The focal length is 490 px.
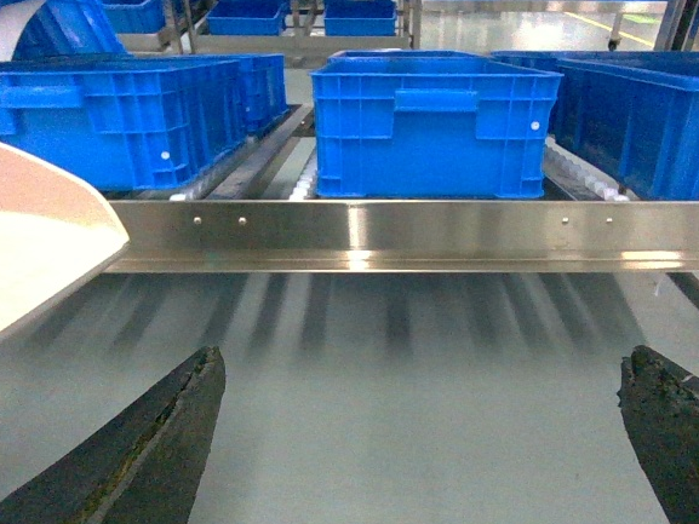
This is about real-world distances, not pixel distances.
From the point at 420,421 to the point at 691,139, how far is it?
1.778ft

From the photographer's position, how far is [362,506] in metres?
0.651

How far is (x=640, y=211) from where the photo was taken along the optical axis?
0.596m

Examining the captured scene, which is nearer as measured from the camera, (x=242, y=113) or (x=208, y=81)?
(x=208, y=81)

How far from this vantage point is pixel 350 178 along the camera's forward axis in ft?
2.115

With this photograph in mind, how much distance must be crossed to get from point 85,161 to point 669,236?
0.790 metres

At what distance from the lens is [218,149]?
889mm

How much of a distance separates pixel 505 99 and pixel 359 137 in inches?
7.39

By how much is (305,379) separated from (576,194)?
523mm

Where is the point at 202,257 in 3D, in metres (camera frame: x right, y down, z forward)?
(-0.192, -0.007, 0.649)

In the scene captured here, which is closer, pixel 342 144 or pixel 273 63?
pixel 342 144

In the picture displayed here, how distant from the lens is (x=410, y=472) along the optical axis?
0.687 meters

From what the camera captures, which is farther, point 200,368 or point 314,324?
point 314,324

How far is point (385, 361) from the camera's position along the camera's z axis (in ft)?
2.853

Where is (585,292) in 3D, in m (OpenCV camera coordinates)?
(0.506, 0.065, 1.013)

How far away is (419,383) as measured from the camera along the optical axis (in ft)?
2.706

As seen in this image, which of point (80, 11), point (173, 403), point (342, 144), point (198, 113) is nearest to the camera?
point (173, 403)

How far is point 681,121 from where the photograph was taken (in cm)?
57.8

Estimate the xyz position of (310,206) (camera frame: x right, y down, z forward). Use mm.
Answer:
(-47, -69, 601)

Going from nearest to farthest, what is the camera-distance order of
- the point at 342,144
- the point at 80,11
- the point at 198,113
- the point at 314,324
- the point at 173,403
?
the point at 173,403 → the point at 342,144 → the point at 198,113 → the point at 314,324 → the point at 80,11

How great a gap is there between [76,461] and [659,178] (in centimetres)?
73.0

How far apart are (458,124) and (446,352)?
1.441 feet

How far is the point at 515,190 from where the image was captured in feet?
2.102
